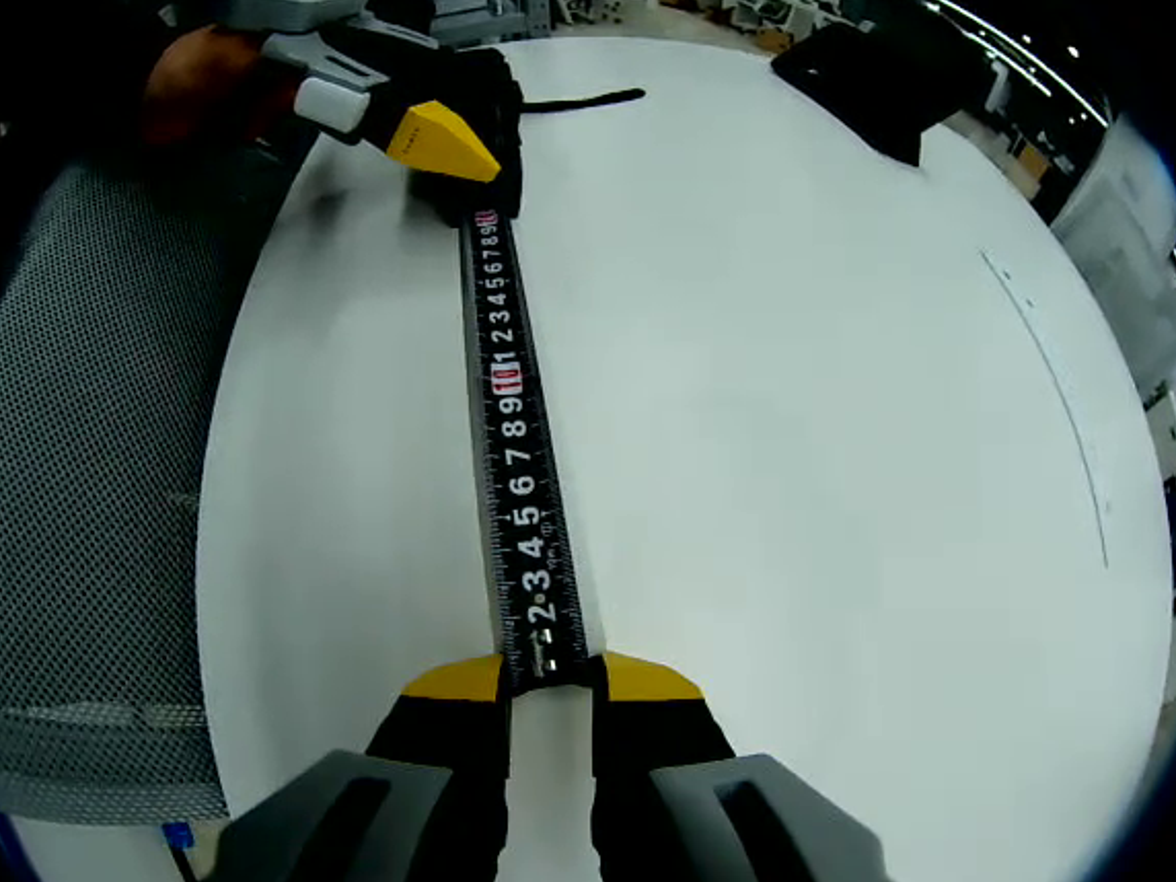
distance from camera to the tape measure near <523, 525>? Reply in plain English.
I'd say 12.4 cm.
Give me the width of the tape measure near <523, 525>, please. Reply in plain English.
Something like 2.4 cm.
